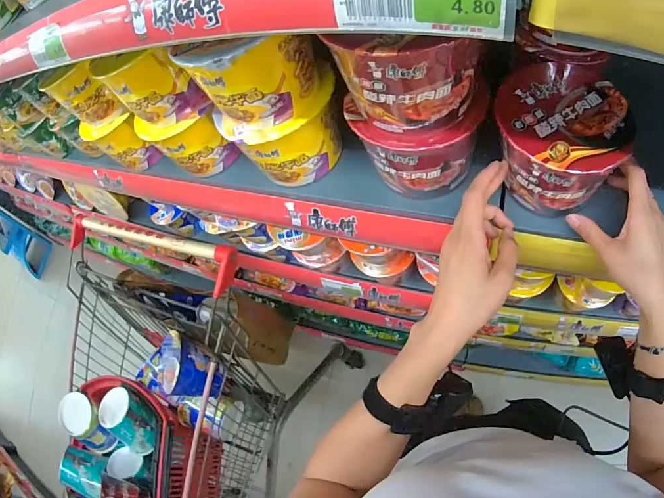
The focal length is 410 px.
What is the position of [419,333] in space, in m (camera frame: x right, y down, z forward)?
(0.075, 0.075, 0.345)

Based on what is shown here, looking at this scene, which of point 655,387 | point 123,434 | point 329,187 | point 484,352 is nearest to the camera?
point 655,387

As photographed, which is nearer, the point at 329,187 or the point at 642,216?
the point at 642,216

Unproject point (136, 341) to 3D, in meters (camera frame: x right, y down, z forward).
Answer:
(-0.533, 0.256, 0.982)

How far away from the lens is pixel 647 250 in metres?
0.271

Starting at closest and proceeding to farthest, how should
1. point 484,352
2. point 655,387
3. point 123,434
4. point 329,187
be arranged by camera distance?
point 655,387 → point 329,187 → point 123,434 → point 484,352

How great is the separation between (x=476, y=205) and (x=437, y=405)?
19.7 centimetres

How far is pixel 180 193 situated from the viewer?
539 mm

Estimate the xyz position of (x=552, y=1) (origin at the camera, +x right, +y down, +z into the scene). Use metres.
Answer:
(0.091, -0.105, 0.130)

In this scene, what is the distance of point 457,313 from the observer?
0.317m

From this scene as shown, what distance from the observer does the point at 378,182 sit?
44.1 cm

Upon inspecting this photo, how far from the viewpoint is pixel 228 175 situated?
0.502 meters

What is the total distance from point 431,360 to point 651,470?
10.72 inches

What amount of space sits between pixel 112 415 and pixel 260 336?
0.402m

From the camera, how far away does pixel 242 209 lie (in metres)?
0.501

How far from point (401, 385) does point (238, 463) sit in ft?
2.713

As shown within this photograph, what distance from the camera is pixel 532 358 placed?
987mm

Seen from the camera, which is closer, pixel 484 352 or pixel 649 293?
pixel 649 293

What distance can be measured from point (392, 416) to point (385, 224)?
7.79 inches

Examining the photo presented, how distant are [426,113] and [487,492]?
285mm

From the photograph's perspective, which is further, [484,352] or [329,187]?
[484,352]

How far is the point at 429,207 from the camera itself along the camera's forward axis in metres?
0.410

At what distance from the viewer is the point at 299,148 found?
403 millimetres
